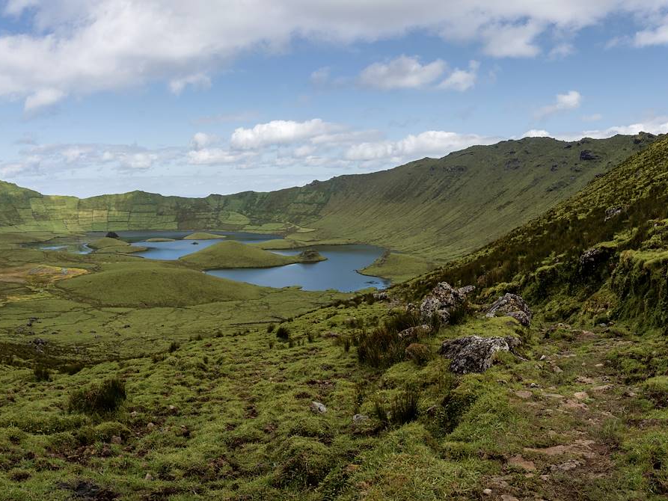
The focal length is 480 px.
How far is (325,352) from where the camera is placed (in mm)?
26663

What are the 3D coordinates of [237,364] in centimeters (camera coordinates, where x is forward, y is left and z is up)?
(2682, 556, -647)

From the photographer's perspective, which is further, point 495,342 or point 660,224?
point 660,224

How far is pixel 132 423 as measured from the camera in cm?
1794

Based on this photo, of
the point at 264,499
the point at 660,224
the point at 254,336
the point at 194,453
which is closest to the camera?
the point at 264,499

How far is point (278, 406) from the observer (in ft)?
60.8

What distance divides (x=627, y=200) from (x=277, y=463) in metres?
40.2

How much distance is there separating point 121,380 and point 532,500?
61.8 feet

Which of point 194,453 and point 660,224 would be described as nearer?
point 194,453

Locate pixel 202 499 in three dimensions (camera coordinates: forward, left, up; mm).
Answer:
(12062, 3428, -6444)

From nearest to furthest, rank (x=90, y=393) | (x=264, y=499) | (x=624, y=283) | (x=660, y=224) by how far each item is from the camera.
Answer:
(x=264, y=499)
(x=90, y=393)
(x=624, y=283)
(x=660, y=224)

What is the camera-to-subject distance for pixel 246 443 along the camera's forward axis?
51.4 feet

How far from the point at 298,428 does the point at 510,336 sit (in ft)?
32.4

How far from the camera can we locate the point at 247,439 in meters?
15.9

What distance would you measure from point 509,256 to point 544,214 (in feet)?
84.3

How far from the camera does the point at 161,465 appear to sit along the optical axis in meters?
14.1

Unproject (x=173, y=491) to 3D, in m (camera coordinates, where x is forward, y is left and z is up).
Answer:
(12.65, 4.40, -6.60)

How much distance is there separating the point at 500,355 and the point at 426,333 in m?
5.23

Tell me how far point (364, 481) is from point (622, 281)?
18.5 m

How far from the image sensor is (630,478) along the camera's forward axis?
1090 cm

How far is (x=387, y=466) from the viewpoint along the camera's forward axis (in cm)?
1176

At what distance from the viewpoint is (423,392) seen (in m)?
17.2

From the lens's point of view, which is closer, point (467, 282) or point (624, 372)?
point (624, 372)
